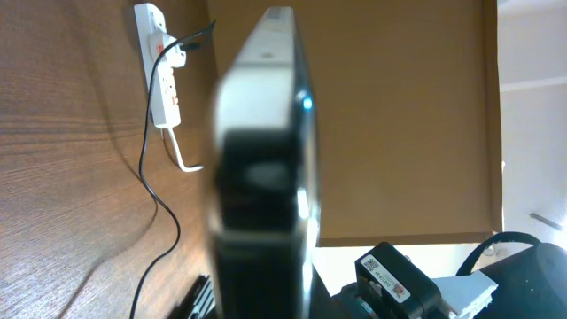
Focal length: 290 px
Ranking the spot at pixel [380, 110] and the spot at pixel [82, 224] by depth, the farther comes out as the spot at pixel [380, 110].
The spot at pixel [470, 41] appears at a camera distance of 78.4 centimeters.
Between the spot at pixel [449, 187] and the spot at pixel [553, 148], the more distant from the lens is the spot at pixel [553, 148].
The spot at pixel [470, 41] and the spot at pixel [438, 27] are 9.5 centimeters apart.
